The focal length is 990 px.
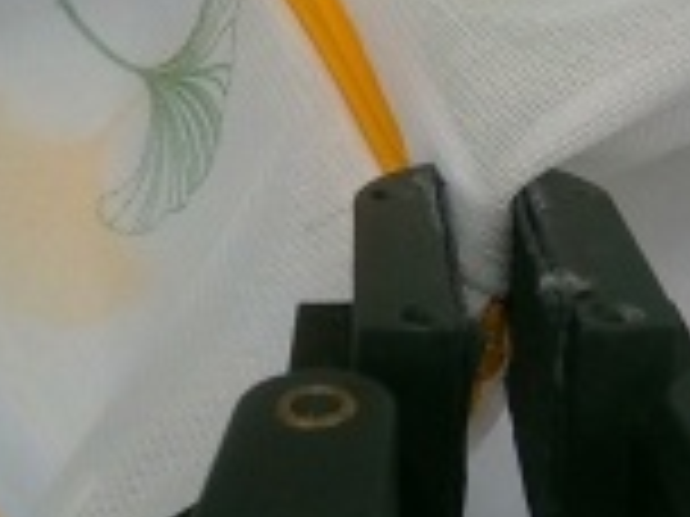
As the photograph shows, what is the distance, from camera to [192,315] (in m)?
0.174

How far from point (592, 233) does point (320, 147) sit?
0.080 meters

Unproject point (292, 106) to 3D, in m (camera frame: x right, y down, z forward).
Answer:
(-0.009, -0.026, 0.169)

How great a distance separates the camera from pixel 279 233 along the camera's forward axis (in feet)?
0.545

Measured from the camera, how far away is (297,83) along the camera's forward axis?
0.555 ft

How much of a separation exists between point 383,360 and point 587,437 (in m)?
0.017

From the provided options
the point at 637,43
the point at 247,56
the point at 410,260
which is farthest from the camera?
the point at 247,56

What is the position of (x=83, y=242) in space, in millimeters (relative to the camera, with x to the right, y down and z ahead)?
(-48, -3, 189)

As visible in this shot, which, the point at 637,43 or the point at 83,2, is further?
the point at 83,2

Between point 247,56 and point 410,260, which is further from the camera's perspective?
point 247,56

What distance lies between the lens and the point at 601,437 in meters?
0.077

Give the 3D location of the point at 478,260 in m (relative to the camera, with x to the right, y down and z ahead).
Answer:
(0.015, 0.000, 0.106)

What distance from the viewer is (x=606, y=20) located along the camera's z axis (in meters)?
0.119

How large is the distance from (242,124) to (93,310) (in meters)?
0.044

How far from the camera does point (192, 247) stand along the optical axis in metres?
0.178

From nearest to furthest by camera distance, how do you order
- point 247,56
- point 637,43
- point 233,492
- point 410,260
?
point 233,492
point 410,260
point 637,43
point 247,56

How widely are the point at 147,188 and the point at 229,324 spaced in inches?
1.34

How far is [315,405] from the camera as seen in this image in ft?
0.240

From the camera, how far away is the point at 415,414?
0.078m

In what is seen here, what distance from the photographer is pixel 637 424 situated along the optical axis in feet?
0.250

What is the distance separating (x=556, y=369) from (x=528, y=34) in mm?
58

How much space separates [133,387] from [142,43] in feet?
0.215
